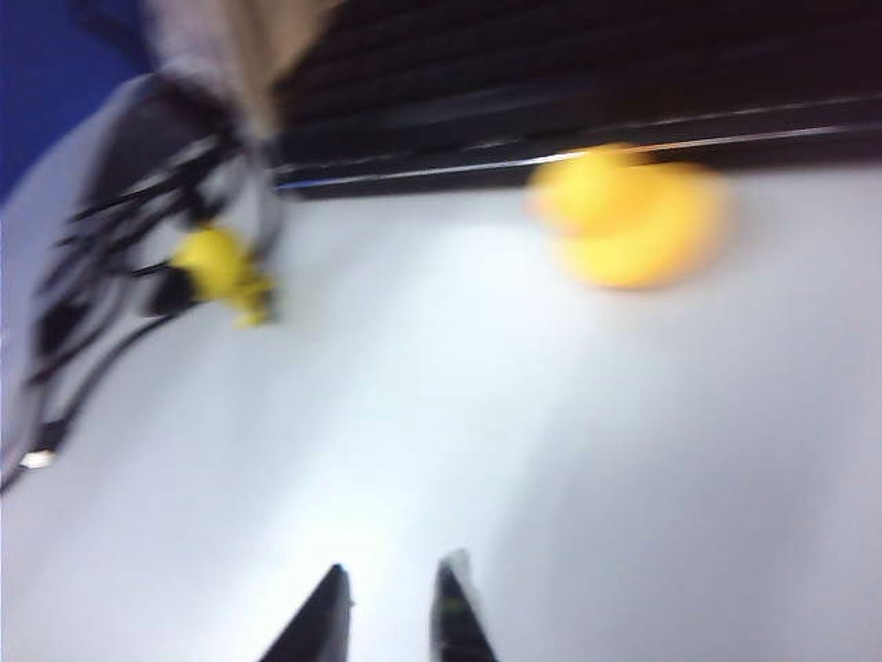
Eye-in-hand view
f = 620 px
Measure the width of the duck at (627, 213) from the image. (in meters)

0.069 meters

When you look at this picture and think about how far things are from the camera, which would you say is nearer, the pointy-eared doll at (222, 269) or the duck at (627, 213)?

the duck

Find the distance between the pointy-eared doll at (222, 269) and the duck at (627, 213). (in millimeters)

175 millimeters

